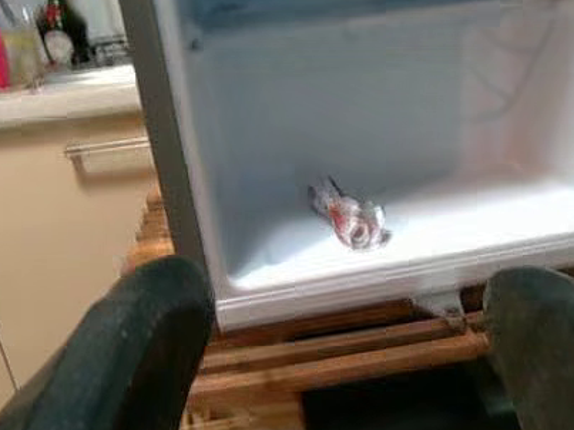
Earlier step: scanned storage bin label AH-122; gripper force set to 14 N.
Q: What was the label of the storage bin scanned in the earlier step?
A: AH-122
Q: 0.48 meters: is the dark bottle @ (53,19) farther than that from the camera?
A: yes
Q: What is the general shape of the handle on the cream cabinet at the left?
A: A straight horizontal bar
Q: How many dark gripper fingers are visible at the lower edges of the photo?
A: Two dark gripper fingers are visible.
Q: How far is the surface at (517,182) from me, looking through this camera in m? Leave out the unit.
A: 0.575
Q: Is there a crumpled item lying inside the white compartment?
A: Yes, a crumpled item is lying inside the white compartment.
